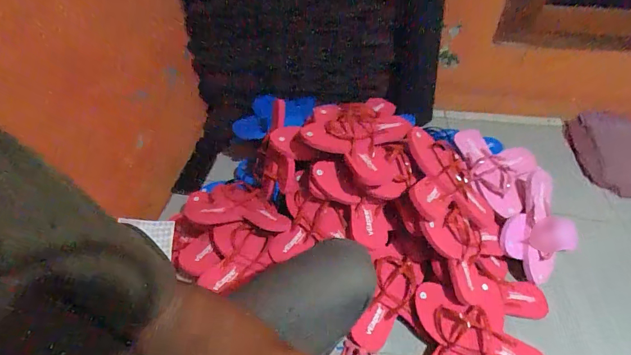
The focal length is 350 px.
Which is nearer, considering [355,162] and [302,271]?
[302,271]

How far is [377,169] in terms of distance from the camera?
0.660 metres

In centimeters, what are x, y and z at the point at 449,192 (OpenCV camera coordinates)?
(26.4, 2.9, 67.8)

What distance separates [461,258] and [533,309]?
0.221 meters

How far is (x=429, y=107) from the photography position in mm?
1091

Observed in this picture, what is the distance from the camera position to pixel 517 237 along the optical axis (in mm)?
745

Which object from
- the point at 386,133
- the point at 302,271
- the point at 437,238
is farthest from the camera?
the point at 386,133

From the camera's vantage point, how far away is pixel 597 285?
42.06 inches

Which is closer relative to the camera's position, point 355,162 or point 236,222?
point 355,162

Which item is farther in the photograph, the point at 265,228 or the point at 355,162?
the point at 265,228

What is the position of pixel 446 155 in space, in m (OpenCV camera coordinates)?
(0.279, -0.046, 0.731)

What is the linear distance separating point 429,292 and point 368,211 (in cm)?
20.0

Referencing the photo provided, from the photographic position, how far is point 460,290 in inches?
26.19

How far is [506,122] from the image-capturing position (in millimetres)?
1184

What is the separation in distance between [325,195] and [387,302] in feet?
0.820

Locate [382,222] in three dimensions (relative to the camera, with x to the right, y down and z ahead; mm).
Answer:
(138, 92, 715)

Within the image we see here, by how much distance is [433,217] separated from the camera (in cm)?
65.6

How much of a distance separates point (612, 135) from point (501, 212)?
677 millimetres

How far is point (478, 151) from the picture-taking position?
84.3 centimetres

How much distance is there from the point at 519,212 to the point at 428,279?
0.279 meters

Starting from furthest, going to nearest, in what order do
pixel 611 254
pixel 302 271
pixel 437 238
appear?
1. pixel 611 254
2. pixel 437 238
3. pixel 302 271

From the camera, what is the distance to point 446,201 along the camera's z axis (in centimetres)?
67.2

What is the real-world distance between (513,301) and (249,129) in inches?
26.10
